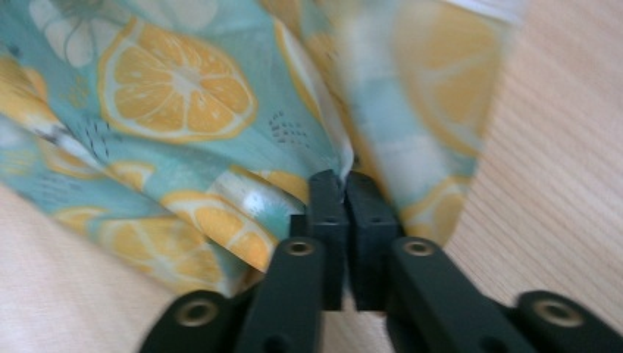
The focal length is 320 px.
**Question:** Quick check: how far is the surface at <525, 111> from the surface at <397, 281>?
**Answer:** 130 millimeters

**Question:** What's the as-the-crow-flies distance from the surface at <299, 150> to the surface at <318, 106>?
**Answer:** 18 millimeters

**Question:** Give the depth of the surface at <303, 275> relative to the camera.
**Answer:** 61 millimeters

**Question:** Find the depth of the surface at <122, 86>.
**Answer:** 128 millimeters

